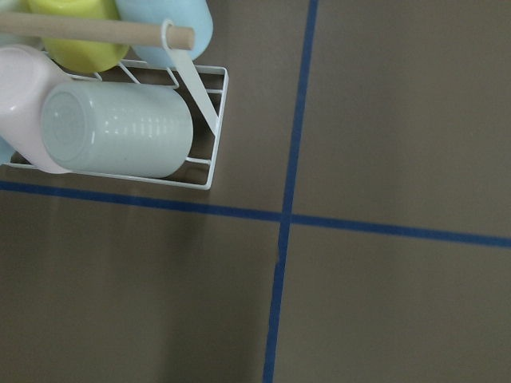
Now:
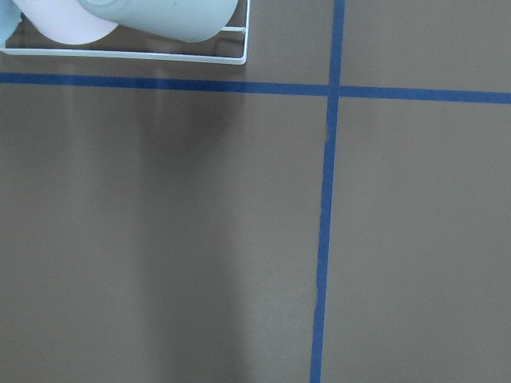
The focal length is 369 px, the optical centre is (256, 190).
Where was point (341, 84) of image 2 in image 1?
[293, 212]
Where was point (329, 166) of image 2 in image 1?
[278, 287]
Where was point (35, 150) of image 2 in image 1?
[15, 250]
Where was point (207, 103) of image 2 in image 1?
[172, 220]
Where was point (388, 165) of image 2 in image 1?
[333, 290]
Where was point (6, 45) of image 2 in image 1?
[11, 159]
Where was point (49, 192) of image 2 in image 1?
[19, 290]
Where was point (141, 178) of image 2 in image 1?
[104, 284]
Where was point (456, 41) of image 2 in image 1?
[395, 182]
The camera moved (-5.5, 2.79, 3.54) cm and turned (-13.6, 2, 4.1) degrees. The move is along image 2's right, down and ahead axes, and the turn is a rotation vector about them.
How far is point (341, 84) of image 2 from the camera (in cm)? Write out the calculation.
Same point in image 1: (293, 212)
Lens distortion: small
Without the rotation = (293, 212) rotated by (13.6, -2, -4.1) degrees = (279, 122)
Disparity in x = 279 − 341 = -62 px
Pixels from centre = 279 − 256 = 23 px
Depth = (focal length × move right − pixels from centre × move ahead) / disparity = (369 × (-5.5) − 23 × 3.54) / (-62) = (-2029.5 − 81.42) / (-62) = -2110.92 / (-62) = 34.0 cm
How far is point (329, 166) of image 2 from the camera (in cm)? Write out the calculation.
Same point in image 1: (278, 287)
Lens distortion: small
Without the rotation = (278, 287) rotated by (13.6, -2, -4.1) degrees = (268, 196)
Disparity in x = 268 − 329 = -61 px
Pixels from centre = 268 − 256 = 12 px
Depth = (focal length × move right − pixels from centre × move ahead) / disparity = (369 × (-5.5) − 12 × 3.54) / (-61) = (-2029.5 − 42.48) / (-61) = -2071.98 / (-61) = 34.0 cm
